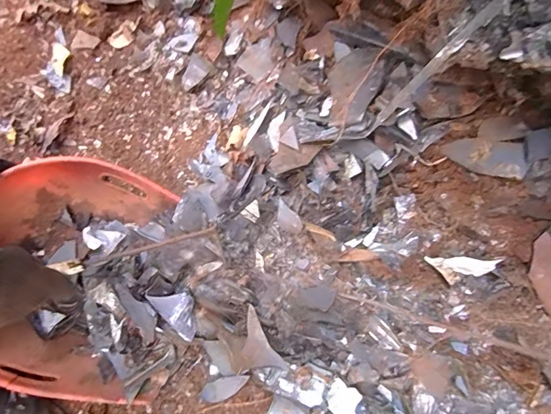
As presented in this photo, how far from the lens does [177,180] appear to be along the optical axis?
827 mm

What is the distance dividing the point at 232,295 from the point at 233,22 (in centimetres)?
58.0

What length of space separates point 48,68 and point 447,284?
941 mm

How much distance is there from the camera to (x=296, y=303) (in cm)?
60.6

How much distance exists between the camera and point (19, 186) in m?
0.714

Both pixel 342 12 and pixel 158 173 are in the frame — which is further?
pixel 158 173

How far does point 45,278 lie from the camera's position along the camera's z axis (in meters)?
0.488

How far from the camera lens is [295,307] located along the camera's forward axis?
601 millimetres

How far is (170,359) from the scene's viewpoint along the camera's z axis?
669 mm

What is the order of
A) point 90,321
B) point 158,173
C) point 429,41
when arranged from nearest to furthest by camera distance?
point 429,41, point 90,321, point 158,173

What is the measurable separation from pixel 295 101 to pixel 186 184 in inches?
10.93

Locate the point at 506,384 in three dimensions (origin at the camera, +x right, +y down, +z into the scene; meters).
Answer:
(0.327, 0.252, 0.546)

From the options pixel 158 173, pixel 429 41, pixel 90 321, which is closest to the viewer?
pixel 429 41

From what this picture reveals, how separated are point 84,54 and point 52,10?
4.39 inches

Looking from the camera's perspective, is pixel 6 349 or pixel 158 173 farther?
pixel 158 173

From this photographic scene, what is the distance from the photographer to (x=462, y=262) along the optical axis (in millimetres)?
584

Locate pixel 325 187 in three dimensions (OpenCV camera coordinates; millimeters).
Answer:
(89, -33, 707)

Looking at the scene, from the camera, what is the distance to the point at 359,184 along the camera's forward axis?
2.356 feet

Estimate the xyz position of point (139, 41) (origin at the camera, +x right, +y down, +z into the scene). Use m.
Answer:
(-0.300, -0.363, 0.890)

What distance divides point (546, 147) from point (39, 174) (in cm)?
85.8

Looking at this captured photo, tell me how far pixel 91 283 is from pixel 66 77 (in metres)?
0.489

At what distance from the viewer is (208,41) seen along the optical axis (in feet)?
2.910

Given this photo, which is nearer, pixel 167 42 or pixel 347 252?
pixel 347 252
